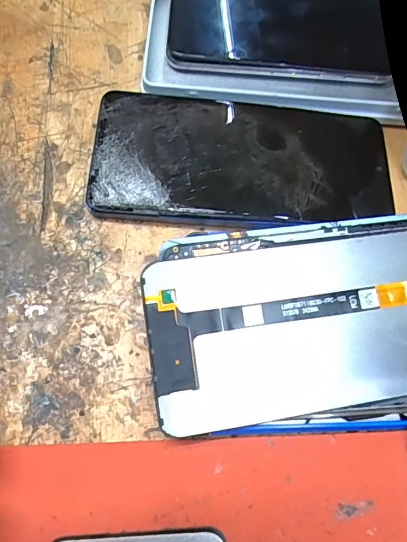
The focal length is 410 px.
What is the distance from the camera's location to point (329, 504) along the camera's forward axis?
17.6 centimetres

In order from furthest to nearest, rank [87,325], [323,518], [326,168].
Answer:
[326,168] → [87,325] → [323,518]

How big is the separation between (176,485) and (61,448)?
5.2 cm

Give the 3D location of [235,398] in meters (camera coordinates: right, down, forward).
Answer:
(0.013, 0.053, 0.172)

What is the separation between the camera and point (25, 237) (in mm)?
213

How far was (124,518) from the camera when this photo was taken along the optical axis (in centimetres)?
17.1

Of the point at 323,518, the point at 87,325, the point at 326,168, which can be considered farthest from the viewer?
the point at 326,168

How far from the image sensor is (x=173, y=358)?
0.17 m

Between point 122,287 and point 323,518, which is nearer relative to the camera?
point 323,518

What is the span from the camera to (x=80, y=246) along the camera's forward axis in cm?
21.3

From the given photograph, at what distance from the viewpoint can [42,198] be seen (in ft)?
0.72

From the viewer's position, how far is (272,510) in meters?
0.17

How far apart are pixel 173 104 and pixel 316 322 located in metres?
0.14

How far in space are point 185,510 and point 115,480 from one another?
0.105 feet

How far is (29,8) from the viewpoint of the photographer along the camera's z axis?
0.841 feet

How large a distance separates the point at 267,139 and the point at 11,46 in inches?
6.43

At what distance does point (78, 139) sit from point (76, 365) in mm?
125

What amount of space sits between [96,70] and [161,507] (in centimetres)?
23.4

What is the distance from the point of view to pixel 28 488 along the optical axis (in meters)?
0.17

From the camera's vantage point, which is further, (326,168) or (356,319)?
(326,168)

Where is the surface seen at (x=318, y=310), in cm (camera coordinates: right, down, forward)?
(5.0, 1.7, 18.1)

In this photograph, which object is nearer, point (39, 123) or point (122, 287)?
point (122, 287)

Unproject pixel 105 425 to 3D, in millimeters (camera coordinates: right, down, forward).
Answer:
(-44, 70, 187)
